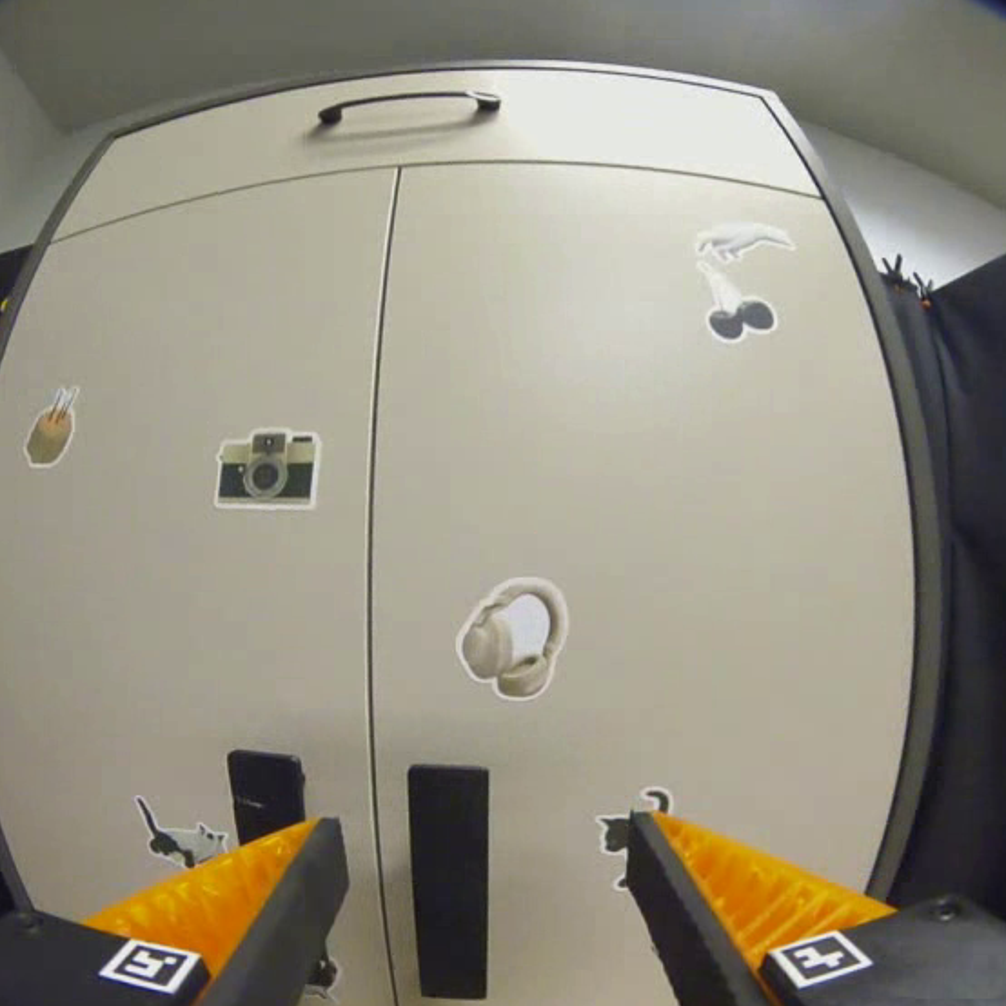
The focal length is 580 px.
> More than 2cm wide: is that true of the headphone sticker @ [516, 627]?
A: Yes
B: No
A
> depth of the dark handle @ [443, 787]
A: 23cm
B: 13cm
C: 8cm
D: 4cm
A
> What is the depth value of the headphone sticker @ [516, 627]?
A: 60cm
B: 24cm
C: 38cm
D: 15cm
B
